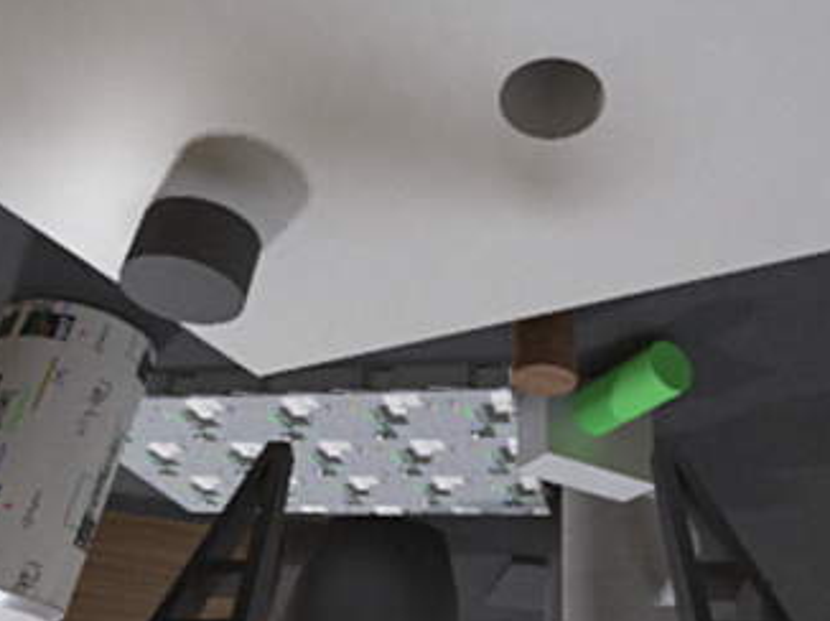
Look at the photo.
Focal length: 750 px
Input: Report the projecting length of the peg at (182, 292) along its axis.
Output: ~1.8 centimetres
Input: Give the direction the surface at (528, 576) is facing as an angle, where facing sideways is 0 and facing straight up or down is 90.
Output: ~89 degrees
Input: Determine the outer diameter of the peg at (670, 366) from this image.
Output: ~2.2 centimetres
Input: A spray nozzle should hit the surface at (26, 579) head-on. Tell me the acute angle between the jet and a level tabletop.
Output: ~0 degrees
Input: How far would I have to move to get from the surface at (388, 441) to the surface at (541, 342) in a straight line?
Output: ~14.2 centimetres
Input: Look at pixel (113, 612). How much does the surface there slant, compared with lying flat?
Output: ~90 degrees
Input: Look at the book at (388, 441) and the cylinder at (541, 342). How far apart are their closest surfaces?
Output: ~3.0 centimetres
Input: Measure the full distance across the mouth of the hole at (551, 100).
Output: ~2.1 centimetres
